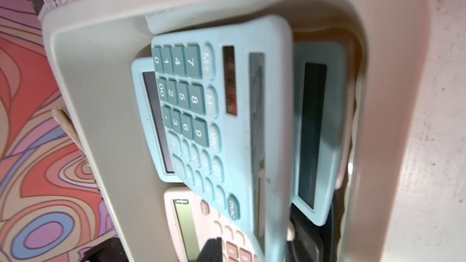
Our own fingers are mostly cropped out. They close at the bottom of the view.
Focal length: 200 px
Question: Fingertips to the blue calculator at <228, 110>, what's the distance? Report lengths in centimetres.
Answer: 6.8 centimetres.

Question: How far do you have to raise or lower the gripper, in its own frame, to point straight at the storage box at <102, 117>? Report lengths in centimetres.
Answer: Up: 2.5 centimetres.

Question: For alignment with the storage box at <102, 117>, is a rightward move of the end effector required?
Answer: No.

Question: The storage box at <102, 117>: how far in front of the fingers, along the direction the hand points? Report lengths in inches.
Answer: 3.7 inches.

